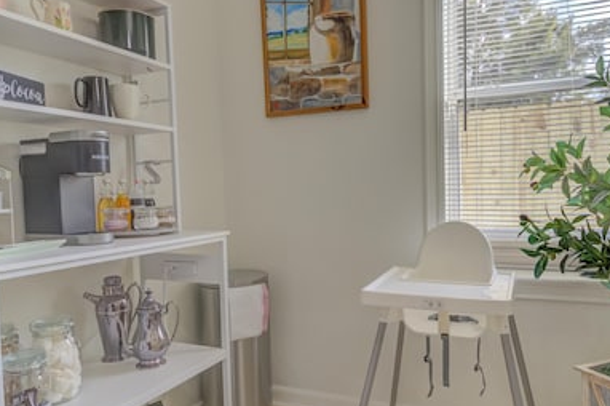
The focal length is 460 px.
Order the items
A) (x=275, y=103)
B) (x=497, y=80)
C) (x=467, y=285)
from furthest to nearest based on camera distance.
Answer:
(x=275, y=103) → (x=497, y=80) → (x=467, y=285)

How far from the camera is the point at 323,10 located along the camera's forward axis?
2.12m

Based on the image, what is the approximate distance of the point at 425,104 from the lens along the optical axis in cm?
195

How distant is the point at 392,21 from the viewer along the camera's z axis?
6.60 ft

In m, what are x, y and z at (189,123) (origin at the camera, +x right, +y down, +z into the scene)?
(-0.53, -0.36, 2.18)

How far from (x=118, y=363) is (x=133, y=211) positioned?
52 cm

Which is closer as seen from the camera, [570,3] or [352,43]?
[570,3]

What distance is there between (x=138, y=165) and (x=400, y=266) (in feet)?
3.82

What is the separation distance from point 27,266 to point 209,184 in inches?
51.0

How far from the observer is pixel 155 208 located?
1.63 meters

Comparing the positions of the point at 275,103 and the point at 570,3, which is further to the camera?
the point at 275,103

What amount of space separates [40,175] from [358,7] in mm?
1435

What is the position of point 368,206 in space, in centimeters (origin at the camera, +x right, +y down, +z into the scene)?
(29, 2, 207)

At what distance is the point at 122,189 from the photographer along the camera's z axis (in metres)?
1.79

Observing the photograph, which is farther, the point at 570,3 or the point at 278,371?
the point at 278,371

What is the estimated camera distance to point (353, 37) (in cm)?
208

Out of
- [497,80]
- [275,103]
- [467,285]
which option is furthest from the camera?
[275,103]

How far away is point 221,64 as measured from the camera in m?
2.39

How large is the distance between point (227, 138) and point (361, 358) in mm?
1264

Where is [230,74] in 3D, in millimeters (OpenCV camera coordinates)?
(-367, -642, 2362)

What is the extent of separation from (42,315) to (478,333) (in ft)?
4.67

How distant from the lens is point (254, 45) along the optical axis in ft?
7.56

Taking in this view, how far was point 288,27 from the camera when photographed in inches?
86.7
